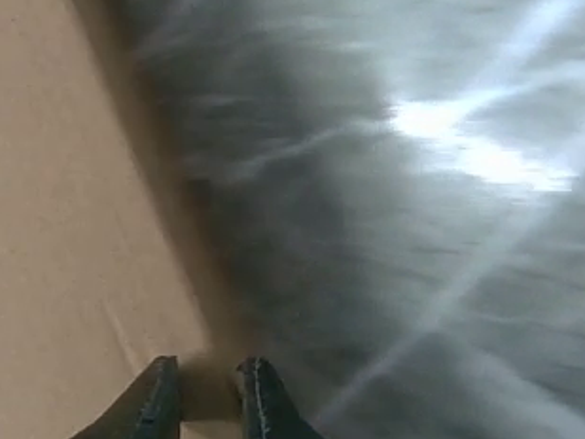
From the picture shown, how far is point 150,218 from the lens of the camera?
0.15 meters

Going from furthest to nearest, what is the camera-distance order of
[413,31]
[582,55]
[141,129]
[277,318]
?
[277,318], [141,129], [413,31], [582,55]

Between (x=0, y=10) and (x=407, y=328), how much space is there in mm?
111

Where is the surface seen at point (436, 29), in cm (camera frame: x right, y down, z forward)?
(2.7, -3.6, 14.6)

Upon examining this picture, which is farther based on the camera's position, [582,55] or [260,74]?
[260,74]

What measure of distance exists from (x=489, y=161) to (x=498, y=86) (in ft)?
0.05

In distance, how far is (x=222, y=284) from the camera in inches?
8.09

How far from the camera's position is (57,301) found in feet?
0.49

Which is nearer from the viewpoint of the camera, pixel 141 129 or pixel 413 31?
pixel 413 31

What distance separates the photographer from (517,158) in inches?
5.58

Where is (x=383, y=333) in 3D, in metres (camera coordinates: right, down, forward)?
(0.021, 0.027, 0.174)

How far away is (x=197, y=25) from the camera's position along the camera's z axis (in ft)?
0.62

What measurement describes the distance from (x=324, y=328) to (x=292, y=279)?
0.049ft

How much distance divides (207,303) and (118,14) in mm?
96

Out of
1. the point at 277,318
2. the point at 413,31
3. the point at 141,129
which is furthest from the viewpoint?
the point at 277,318

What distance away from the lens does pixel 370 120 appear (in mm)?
162

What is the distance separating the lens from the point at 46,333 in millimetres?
150

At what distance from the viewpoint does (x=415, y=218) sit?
6.30 inches

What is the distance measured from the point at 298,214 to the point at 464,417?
61mm

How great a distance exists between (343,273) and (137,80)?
82 mm

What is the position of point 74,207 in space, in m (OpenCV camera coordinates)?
(-0.045, -0.002, 0.151)

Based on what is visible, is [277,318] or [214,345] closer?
[214,345]

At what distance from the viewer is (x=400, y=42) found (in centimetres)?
15.3
